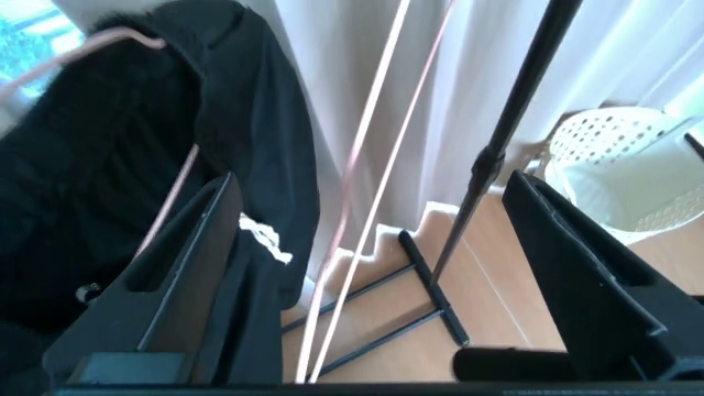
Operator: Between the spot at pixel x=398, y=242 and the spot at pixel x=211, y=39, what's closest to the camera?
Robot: Closer: the spot at pixel x=211, y=39
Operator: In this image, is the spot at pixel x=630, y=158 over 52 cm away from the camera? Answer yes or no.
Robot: Yes
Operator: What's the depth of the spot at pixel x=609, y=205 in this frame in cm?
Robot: I'd estimate 116.8 cm.
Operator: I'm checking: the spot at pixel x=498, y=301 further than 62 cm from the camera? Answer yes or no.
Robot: Yes
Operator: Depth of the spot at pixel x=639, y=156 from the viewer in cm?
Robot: 108.4 cm or so.
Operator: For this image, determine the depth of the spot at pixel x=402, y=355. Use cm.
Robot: Somewhere near 108.8 cm.
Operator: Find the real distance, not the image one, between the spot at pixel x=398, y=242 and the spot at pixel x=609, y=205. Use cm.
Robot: Just about 69.8 cm.
